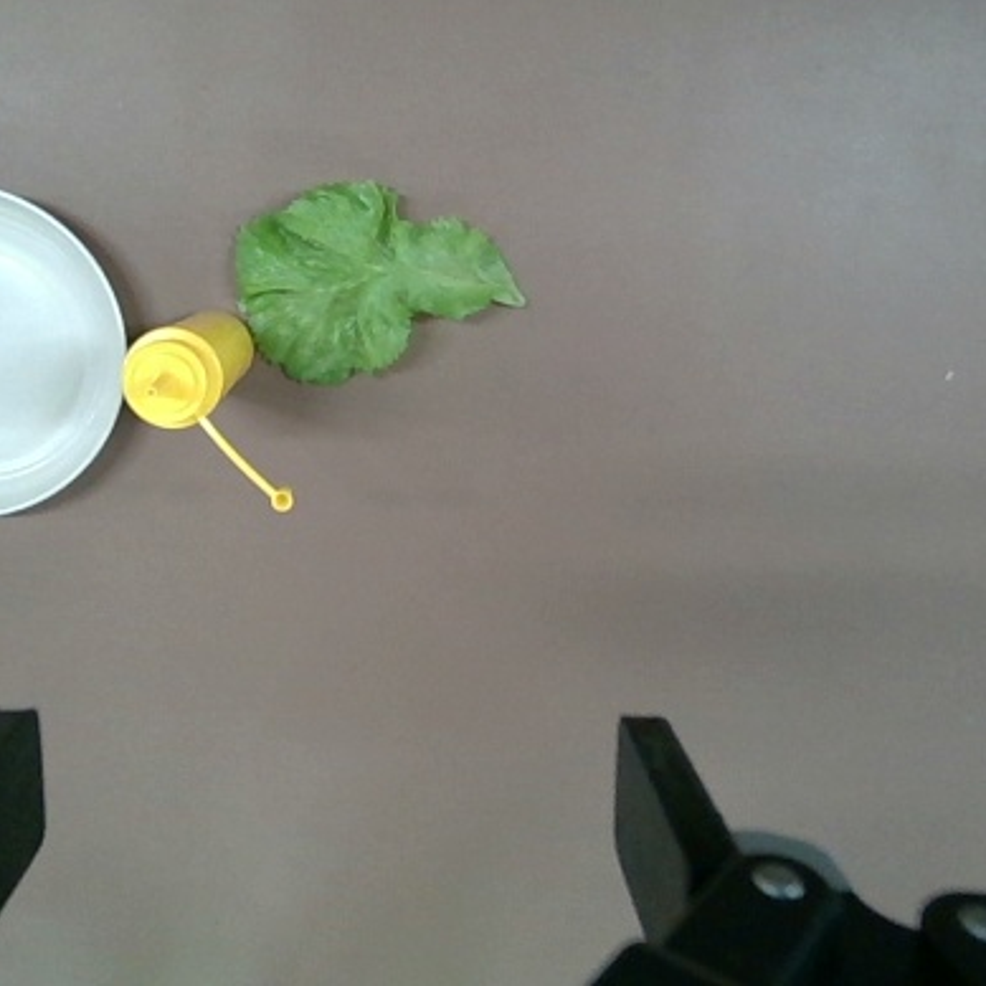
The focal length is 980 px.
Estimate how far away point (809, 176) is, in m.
0.59
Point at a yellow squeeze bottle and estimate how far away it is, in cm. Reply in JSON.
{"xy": [181, 366], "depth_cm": 44.9}
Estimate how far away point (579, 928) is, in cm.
66.6
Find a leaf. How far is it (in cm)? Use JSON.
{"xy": [338, 275], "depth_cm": 58.2}
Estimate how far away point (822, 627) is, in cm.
63.6
